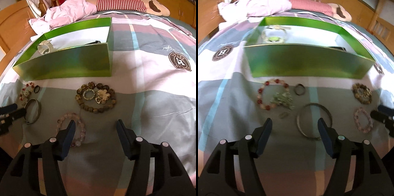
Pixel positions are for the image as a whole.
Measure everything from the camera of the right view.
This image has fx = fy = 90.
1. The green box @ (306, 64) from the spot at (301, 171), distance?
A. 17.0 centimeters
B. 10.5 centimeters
A. 17.0 centimeters
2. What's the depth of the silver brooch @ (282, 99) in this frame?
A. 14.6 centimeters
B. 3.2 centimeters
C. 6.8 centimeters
A. 14.6 centimeters
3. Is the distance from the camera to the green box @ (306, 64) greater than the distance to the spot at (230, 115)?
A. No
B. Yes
B. Yes
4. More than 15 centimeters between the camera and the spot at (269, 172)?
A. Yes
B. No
B. No
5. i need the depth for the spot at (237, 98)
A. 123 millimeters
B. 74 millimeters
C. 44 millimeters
A. 123 millimeters
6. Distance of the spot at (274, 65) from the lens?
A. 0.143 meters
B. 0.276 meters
A. 0.143 meters
